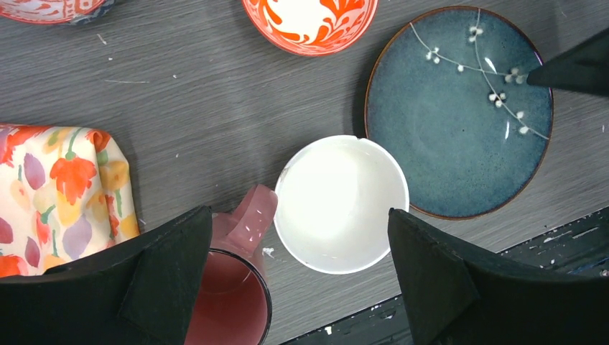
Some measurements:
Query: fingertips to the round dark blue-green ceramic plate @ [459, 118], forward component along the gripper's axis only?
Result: ~18.1 cm.
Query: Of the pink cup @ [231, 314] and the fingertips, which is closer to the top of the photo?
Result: The fingertips.
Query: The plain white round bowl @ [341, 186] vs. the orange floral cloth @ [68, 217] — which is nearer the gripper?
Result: The plain white round bowl.
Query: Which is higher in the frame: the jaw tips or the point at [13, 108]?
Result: The point at [13, 108].
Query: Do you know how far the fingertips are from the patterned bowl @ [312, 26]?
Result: ~20.6 cm.
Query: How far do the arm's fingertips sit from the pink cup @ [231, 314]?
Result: ~15.3 cm.
